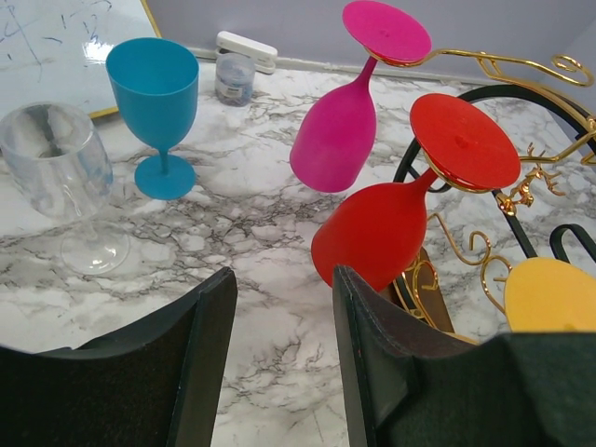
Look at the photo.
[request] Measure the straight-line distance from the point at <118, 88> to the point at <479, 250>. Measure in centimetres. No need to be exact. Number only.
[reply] 52
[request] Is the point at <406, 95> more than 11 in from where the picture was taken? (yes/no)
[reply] yes
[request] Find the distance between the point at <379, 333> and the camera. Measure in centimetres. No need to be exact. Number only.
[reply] 8
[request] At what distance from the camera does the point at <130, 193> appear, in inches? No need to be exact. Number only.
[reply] 18
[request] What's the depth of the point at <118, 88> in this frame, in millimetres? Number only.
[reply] 316
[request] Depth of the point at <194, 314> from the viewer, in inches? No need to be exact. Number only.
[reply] 4
